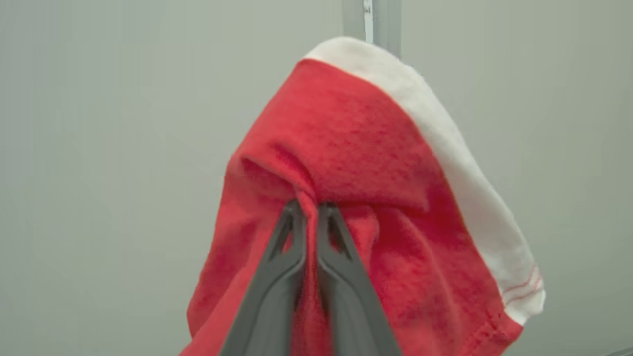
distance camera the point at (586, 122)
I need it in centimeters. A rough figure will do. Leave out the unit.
57
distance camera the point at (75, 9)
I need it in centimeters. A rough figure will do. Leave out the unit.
40
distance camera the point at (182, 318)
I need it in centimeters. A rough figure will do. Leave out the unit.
51
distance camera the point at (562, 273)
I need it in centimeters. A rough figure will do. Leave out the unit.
64
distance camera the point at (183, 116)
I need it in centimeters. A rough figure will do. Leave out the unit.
45
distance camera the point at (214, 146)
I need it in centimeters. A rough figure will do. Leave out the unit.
47
